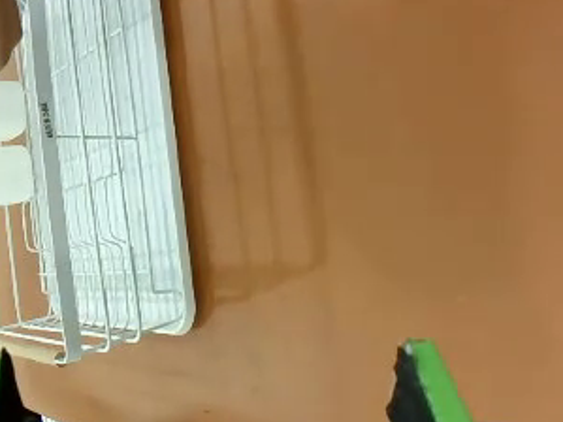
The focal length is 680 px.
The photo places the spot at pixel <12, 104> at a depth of 76.6 centimetres.
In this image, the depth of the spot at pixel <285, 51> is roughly 52.4 centimetres.
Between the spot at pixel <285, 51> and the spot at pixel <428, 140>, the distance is 14.8 centimetres.
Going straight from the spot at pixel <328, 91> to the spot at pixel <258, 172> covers 9.8 centimetres.
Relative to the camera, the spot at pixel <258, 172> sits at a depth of 55.6 centimetres.
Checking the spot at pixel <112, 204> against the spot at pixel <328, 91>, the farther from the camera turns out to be the spot at pixel <112, 204>.
